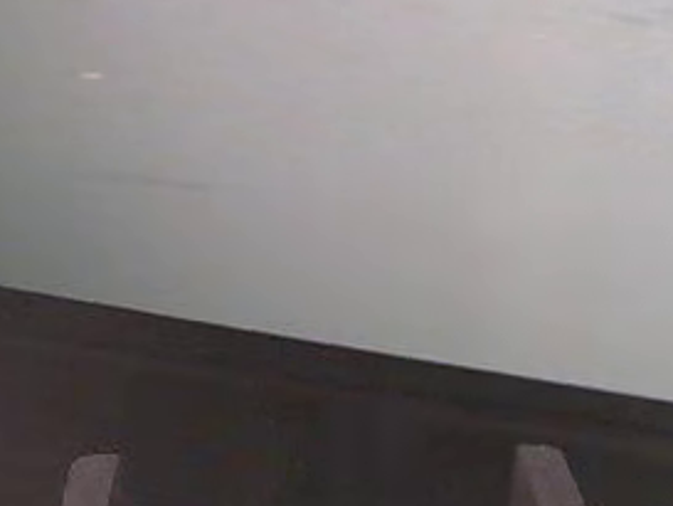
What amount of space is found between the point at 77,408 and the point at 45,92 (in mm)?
430

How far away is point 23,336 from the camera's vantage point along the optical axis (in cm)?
49.3

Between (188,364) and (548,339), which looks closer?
(188,364)

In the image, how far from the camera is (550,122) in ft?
2.489

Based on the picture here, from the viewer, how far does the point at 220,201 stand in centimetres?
82.4

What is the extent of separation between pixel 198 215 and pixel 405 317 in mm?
196

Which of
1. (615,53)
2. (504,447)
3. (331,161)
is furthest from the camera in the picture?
(331,161)

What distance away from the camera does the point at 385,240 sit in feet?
2.687

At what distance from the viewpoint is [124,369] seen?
18.91 inches

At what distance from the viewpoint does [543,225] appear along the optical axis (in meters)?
0.796

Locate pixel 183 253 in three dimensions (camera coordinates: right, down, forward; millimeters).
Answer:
(-134, -1, 850)

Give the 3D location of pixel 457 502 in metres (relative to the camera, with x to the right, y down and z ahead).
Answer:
(0.049, 0.102, 0.427)

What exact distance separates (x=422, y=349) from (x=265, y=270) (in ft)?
0.495

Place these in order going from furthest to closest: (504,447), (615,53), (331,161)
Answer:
(331,161)
(615,53)
(504,447)

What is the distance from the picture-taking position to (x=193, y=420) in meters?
0.453

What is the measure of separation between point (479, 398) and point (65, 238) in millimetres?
487

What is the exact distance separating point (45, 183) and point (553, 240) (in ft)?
1.423

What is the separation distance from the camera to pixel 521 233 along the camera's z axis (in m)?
0.801

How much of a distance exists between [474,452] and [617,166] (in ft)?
1.249

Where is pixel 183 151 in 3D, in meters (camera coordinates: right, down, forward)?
(-0.129, -0.085, 0.809)

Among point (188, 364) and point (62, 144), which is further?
point (62, 144)

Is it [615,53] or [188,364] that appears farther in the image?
[615,53]

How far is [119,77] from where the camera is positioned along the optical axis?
2.587ft
